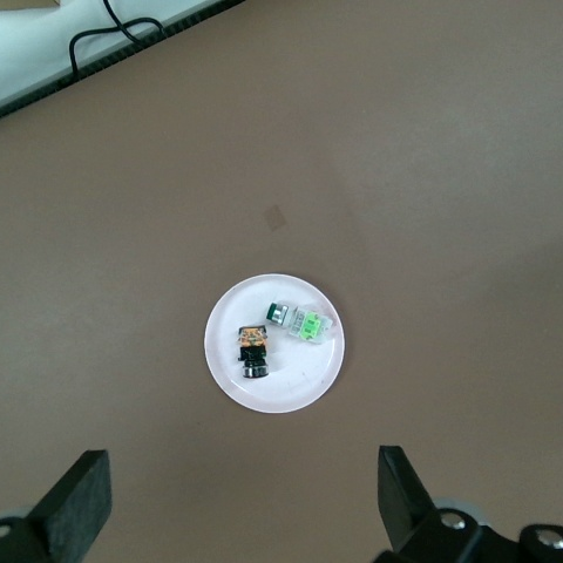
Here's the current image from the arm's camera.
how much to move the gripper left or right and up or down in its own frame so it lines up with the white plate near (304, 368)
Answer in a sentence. In the gripper's frame, pointing the fingers straight at the white plate near (304, 368) calls for a shift of 47 mm to the right and 84 mm down.
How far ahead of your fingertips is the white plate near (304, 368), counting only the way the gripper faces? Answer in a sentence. In the pointing direction, the distance still to close between the jaws and the white plate near (304, 368) is 430 mm.
